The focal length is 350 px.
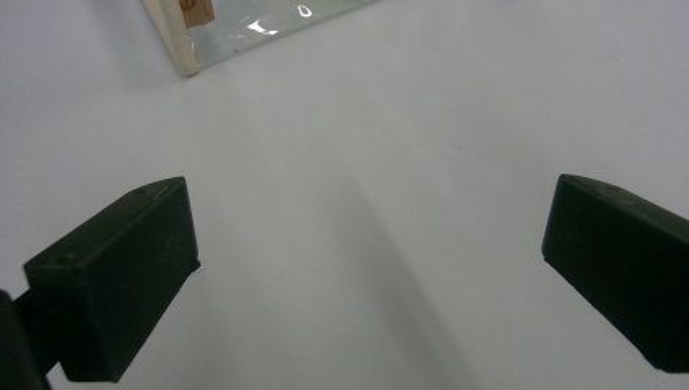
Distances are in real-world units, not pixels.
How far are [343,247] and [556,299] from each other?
102mm

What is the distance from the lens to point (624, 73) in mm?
207

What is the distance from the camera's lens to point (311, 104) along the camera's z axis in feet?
0.659

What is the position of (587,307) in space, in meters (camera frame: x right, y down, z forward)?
(0.112, 0.051, 0.161)

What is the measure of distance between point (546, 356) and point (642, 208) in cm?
11.2

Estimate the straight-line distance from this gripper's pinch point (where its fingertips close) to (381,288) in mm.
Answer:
63

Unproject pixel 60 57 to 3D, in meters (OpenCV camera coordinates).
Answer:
(-0.173, -0.085, 0.215)

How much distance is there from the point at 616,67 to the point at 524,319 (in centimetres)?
16.3

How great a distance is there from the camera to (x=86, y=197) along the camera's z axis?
18.1 centimetres

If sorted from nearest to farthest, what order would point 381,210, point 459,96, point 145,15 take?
point 381,210, point 459,96, point 145,15

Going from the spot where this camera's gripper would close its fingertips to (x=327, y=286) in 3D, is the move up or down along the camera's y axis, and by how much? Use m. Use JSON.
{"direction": "down", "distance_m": 0.034}

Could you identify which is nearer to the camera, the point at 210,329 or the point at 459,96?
the point at 210,329

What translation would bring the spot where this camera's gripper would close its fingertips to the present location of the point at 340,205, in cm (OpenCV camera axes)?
(-1.0, -0.3, 6.7)

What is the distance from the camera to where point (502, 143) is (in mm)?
191

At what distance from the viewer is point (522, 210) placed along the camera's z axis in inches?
6.99

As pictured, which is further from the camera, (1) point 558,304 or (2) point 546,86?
(2) point 546,86

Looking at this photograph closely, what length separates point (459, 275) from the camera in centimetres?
16.6

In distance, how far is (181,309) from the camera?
0.527 feet

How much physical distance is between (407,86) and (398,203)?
73mm

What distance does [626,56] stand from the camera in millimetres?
211

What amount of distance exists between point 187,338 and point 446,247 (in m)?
0.126

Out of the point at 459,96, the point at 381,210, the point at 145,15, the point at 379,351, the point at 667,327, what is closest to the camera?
the point at 667,327

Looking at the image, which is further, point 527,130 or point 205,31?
point 205,31

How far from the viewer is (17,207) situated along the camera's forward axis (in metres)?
0.178

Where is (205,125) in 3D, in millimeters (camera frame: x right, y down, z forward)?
(-77, -39, 196)

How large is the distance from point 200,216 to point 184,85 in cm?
8.4

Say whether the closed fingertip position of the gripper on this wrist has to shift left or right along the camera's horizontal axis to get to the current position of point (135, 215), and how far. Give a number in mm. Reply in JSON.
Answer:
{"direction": "left", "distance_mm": 50}
